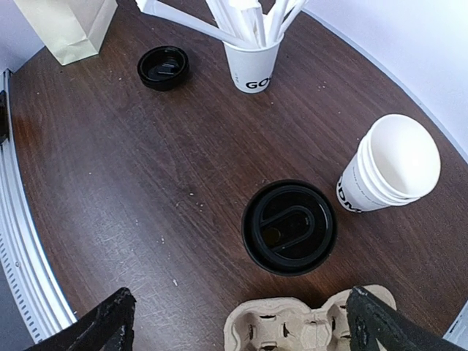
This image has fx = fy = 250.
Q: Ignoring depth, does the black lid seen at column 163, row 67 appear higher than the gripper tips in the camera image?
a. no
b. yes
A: b. yes
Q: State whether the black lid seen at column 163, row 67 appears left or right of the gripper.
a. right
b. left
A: b. left
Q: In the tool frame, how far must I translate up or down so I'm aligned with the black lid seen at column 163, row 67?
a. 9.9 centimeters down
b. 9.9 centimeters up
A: b. 9.9 centimeters up
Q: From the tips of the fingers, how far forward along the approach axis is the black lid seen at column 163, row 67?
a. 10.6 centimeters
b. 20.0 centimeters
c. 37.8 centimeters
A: c. 37.8 centimeters
